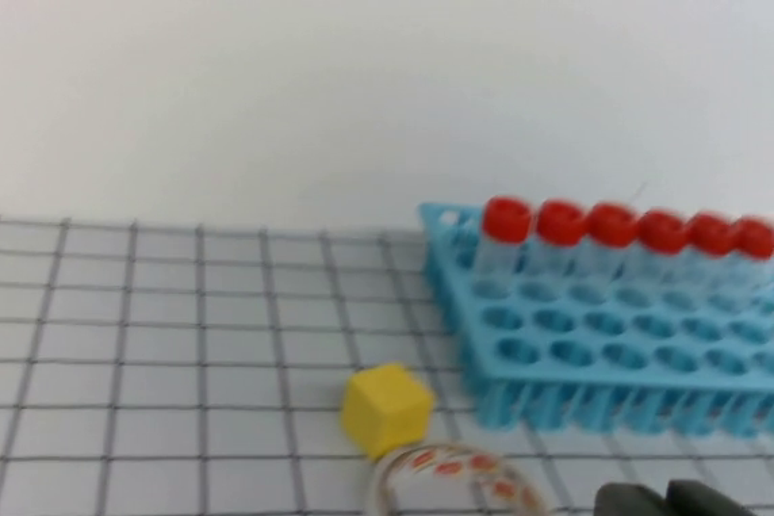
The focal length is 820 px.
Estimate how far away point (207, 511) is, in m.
0.423
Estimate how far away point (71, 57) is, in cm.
59.4
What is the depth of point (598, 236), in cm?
52.3
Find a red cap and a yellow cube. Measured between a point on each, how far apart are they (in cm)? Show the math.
Red cap: pixel (508, 217), depth: about 50.5 cm
Yellow cube: pixel (387, 405), depth: about 45.6 cm
Gap across the image: about 13.5 cm
Depth gap = 50.5 - 45.6 = 4.9 cm
Total distance = sqrt(gap across the image^2 + depth gap^2) = sqrt(13.5^2 + 4.9^2) = 14.4 cm
